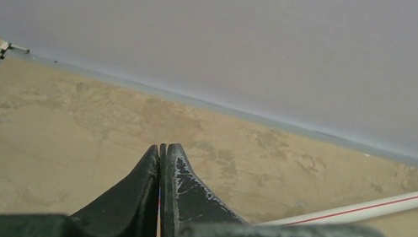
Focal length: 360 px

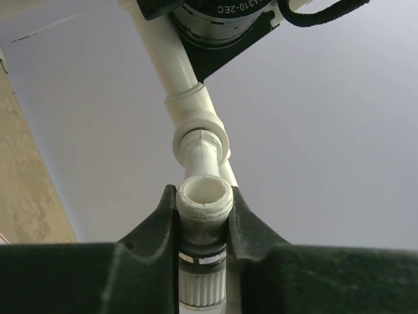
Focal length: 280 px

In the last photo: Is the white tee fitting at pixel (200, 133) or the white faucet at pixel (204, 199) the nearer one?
the white faucet
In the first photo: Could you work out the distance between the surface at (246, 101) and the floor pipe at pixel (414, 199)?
~0.323m
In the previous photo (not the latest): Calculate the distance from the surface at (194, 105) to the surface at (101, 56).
~0.188m
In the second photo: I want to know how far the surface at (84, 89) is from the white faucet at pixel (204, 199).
~0.687m
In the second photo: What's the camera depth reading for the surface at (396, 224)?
~0.669m
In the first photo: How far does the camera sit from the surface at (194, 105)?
~0.661m
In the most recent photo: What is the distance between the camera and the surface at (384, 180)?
~0.667m
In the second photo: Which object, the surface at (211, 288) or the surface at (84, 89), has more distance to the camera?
the surface at (84, 89)
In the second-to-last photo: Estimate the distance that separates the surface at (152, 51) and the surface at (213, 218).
~0.554m
